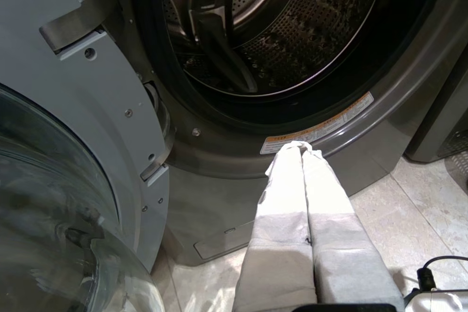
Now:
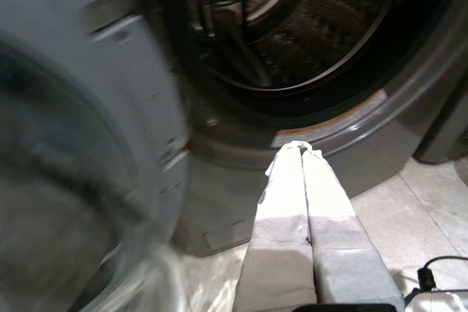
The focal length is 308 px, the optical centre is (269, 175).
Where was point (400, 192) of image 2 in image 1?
[392, 193]
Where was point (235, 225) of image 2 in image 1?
[226, 233]
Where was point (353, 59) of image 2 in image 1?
[339, 62]
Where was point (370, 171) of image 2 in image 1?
[360, 173]
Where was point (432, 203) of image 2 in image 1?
[424, 202]
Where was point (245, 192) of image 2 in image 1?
[235, 200]
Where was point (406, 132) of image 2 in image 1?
[396, 132]
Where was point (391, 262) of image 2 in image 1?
[385, 263]
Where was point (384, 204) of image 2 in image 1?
[376, 205]
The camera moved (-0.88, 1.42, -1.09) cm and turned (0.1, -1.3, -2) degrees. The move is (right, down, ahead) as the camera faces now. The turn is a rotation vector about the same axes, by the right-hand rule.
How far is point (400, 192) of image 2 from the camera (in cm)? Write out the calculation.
Same point in image 1: (392, 193)
Lens distortion: small
Without the rotation = (392, 193) rotated by (-0.1, 1.3, 2) degrees = (399, 198)
Shift in y = 198 - 192 = 6 px, too small to triangulate
Depth by eye ≈ 89.9 cm
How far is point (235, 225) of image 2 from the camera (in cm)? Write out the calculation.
Same point in image 1: (226, 233)
Lens distortion: small
Without the rotation = (226, 233) rotated by (-0.1, 1.3, 2) degrees = (231, 232)
Shift in y = 232 - 225 = 7 px, too small to triangulate
Depth by eye ≈ 74.6 cm
